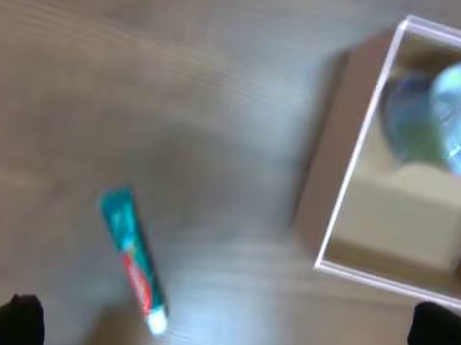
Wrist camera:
Prompt: open gripper how much for the small toothpaste tube located at (117, 202)? Roughly is fine.
Response: 1 in

Prompt: Can you estimate how long the small toothpaste tube located at (117, 202) is? Roughly is fine.
Response: 6 in

Prompt: depth of the small toothpaste tube located at (117, 202)
Roughly is fine.
Response: 14 in

